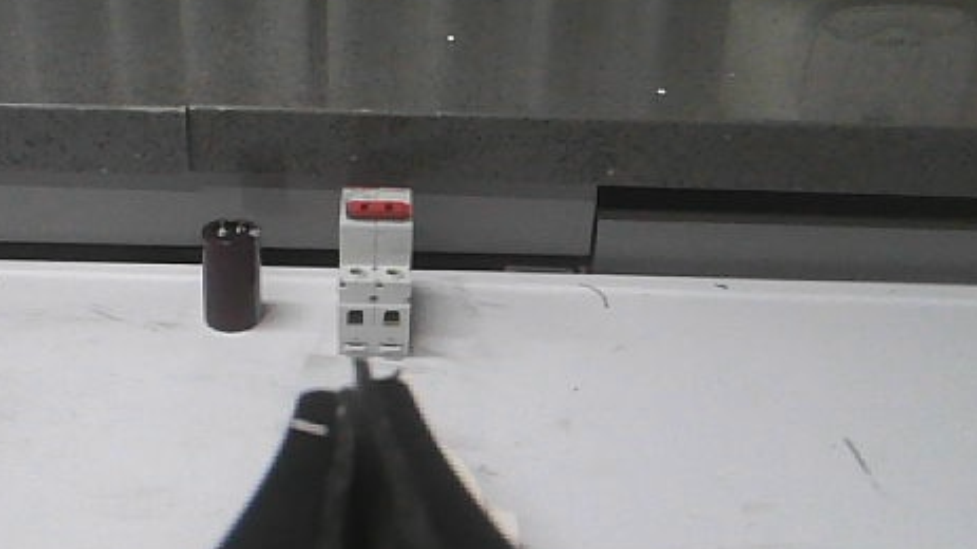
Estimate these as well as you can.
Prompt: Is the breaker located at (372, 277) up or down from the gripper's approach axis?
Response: down

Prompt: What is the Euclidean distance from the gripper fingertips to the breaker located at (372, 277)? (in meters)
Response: 0.379m

